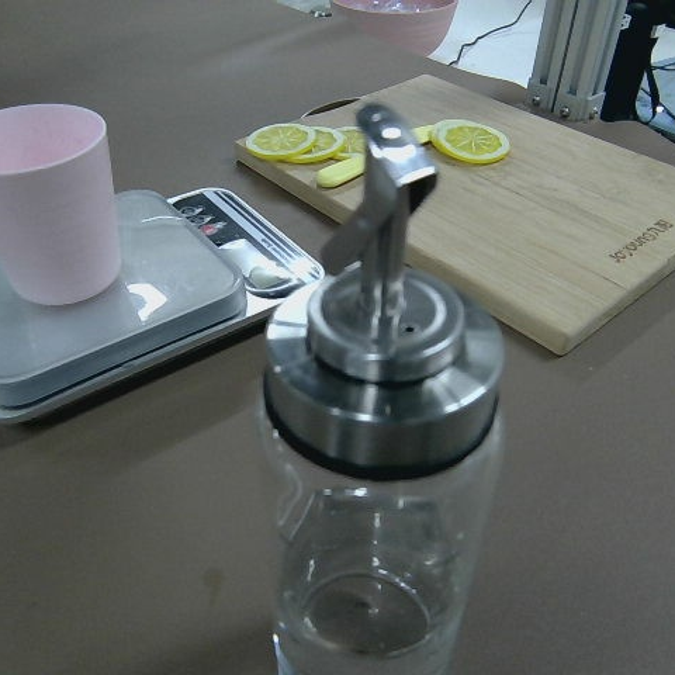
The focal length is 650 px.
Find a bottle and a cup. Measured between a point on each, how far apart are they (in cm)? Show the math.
Bottle: pixel (381, 425), depth ≈ 12.2 cm
Cup: pixel (54, 256), depth ≈ 31.8 cm
Difference in the image plane ≈ 15.6 cm
Depth difference = 31.8 - 12.2 = 19.6 cm
Straight-line distance = √(difference in the image plane² + depth difference²) = √(15.6² + 19.6²) = 25.1 cm
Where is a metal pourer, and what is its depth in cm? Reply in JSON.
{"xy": [381, 380], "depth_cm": 12.5}
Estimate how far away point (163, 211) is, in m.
0.419
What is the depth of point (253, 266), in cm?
40.2
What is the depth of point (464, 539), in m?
0.158
